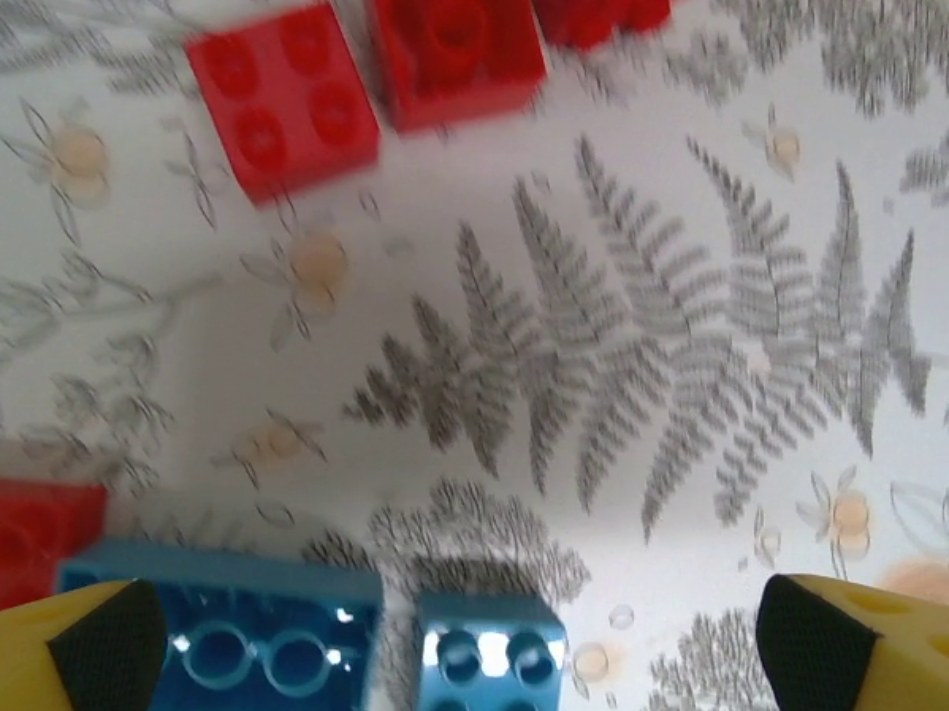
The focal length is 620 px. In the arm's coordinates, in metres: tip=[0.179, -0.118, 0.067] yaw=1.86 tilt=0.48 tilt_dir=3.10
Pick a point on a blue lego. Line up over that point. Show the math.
Blue lego: at (493, 650)
Going straight down, the gripper lands at: (418, 523)
Error right in the image: about 0.014 m
Error up in the image: about -0.025 m
Image right, in the arm's axes = (cos(yaw), sin(yaw)) = (cos(1.86), sin(1.86)) = (-0.285, 0.958)
Image up, in the arm's axes = (-sin(yaw), cos(yaw)) = (-0.958, -0.285)
Move = error right * image right + error up * image up = 0.014 * (-0.285, 0.958) + (-0.025) * (-0.958, -0.285) = (0.020, 0.021) m
Target = tip + move = (0.179, -0.118) + (0.020, 0.021) = (0.199, -0.097) m
Length of the move = sqrt(0.020^2 + 0.021^2) = 0.029 m
Lined up before the move (within 0.02 m)? 0.029 >= 0.02, so no
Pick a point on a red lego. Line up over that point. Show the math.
Red lego: at (281, 87)
Going straight down, the gripper lands at: (418, 523)
Error right in the image: about -0.029 m
Error up in the image: about 0.094 m
Image right, in the arm's axes = (cos(yaw), sin(yaw)) = (cos(1.86), sin(1.86)) = (-0.285, 0.958)
Image up, in the arm's axes = (-sin(yaw), cos(yaw)) = (-0.958, -0.285)
Move = error right * image right + error up * image up = -0.029 * (-0.285, 0.958) + 0.094 * (-0.958, -0.285) = (-0.082, -0.055) m
Target = tip + move = (0.179, -0.118) + (-0.082, -0.055) = (0.097, -0.173) m
Length of the move = sqrt((-0.082)^2 + (-0.055)^2) = 0.099 m
Lined up before the move (within 0.02 m)? 0.099 >= 0.02, so no
